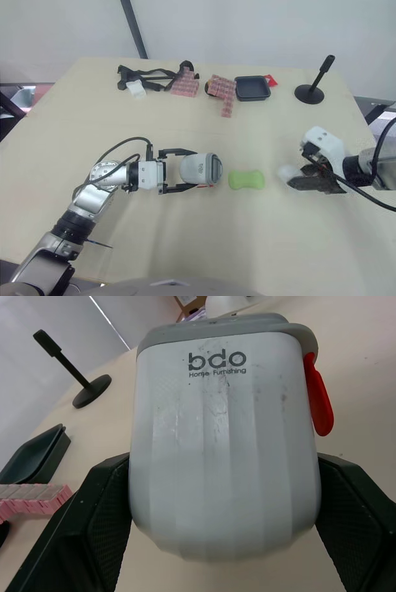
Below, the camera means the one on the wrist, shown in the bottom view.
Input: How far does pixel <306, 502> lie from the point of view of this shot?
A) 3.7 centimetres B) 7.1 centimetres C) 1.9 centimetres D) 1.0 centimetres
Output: B
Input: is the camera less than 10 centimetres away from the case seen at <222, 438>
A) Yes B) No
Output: A
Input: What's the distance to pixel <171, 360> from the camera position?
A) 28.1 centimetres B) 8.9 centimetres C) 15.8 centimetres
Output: B
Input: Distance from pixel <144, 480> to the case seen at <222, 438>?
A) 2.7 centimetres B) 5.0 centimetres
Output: A
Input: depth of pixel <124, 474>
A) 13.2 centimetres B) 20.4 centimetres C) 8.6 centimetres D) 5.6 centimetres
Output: C
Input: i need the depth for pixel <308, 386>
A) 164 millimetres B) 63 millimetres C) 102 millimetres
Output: C
